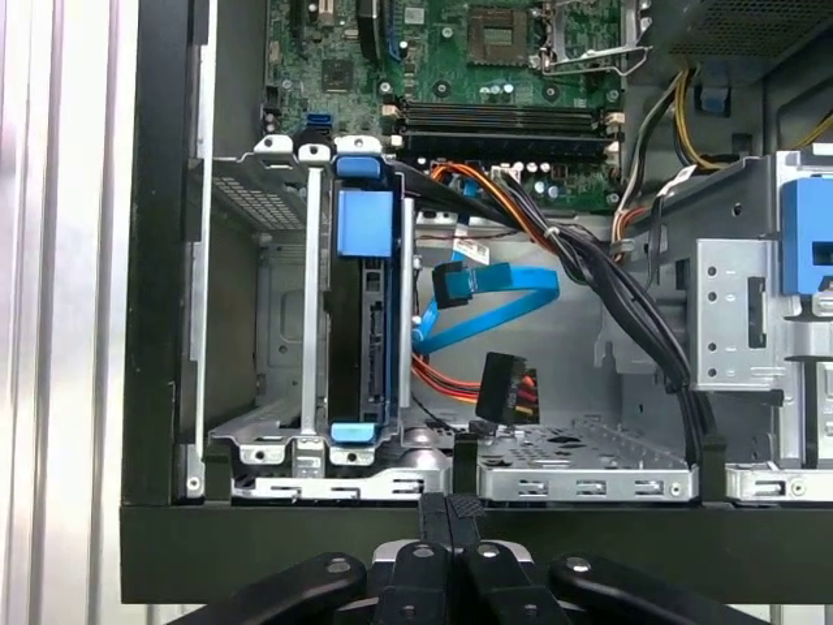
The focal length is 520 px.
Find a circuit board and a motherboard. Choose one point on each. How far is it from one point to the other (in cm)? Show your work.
Circuit board: at (449, 52), depth ≈ 35.3 cm
Motherboard: at (447, 78), depth ≈ 35.2 cm
Offset in the image plane ≈ 1.9 cm
Depth offset = 35.3 − 35.2 = 0.1 cm
Straight-line distance = √(offset in the image plane² + depth offset²) = √(1.9² + 0.1²) = 1.9 cm
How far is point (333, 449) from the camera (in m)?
0.202
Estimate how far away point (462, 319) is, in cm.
36.4
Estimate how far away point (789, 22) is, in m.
0.294
